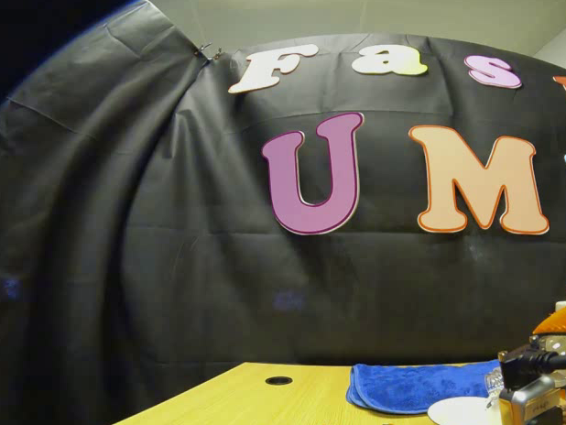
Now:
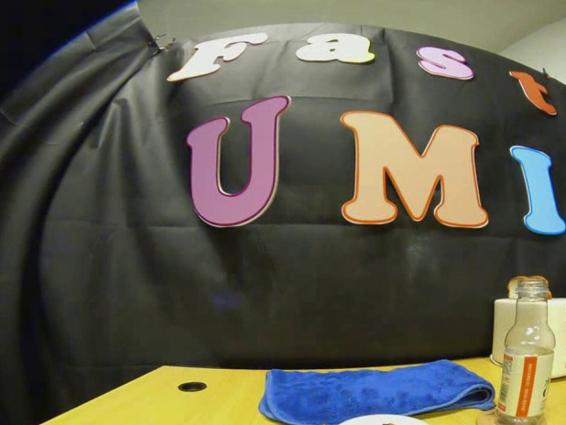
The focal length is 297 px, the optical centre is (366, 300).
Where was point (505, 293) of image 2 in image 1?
[565, 296]
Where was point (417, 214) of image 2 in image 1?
[485, 223]
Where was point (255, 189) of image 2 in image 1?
[337, 200]
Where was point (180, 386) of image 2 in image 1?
[267, 380]
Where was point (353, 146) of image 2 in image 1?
[423, 159]
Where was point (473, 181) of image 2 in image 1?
[533, 190]
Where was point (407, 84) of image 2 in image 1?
[462, 95]
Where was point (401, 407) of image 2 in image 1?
[476, 395]
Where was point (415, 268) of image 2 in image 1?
[485, 272]
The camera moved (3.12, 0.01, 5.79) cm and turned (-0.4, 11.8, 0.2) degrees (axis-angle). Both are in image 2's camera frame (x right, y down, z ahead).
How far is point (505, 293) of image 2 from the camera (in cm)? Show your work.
In image 1: (565, 296)
Lens distortion: too large to triangulate
Depth ≈ 65.9 cm
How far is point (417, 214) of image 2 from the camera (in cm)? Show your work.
In image 1: (485, 223)
Lens distortion: too large to triangulate
Depth ≈ 60.0 cm
